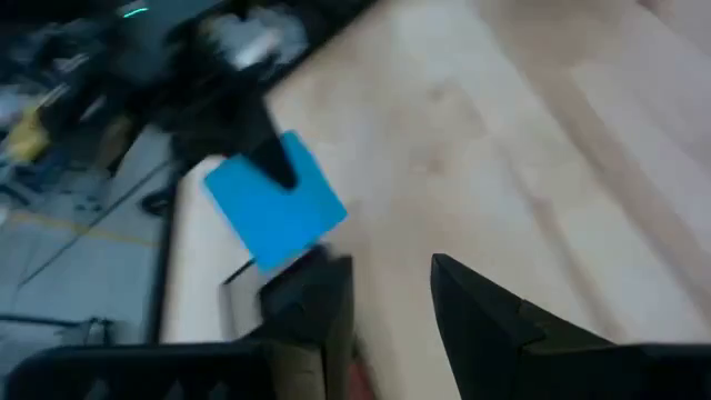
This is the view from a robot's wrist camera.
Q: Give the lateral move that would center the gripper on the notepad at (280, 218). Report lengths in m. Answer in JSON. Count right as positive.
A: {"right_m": -0.062}
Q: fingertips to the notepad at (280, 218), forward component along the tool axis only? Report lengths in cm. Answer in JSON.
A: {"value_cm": 12.5}
